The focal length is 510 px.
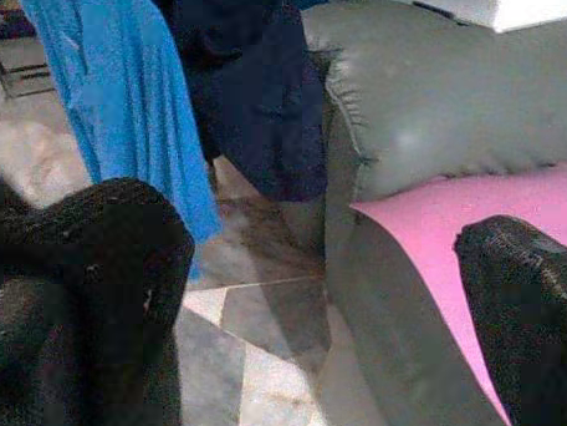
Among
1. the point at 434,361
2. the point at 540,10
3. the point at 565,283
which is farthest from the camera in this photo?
the point at 540,10

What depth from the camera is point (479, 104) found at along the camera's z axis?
0.696m

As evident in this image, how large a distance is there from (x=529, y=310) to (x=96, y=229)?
68mm

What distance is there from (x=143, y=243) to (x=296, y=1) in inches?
23.78

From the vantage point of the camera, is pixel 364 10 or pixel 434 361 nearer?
pixel 434 361

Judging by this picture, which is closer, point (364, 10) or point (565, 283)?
point (565, 283)

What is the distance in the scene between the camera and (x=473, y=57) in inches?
28.64

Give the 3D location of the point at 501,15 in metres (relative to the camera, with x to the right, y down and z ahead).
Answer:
(0.326, -0.295, 0.764)

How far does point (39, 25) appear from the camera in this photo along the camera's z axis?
0.711 m

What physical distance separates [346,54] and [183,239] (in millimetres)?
681

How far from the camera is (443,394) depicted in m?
0.560

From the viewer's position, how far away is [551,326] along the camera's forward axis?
0.234 ft

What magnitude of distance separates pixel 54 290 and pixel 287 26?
2.047 feet

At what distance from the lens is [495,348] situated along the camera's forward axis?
0.089 m

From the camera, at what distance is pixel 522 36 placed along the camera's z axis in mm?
779

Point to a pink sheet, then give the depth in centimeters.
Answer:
(511,194), 67.7 centimeters

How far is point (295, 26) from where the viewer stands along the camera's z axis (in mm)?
642

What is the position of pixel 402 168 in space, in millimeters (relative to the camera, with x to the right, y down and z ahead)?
(155, -58, 666)
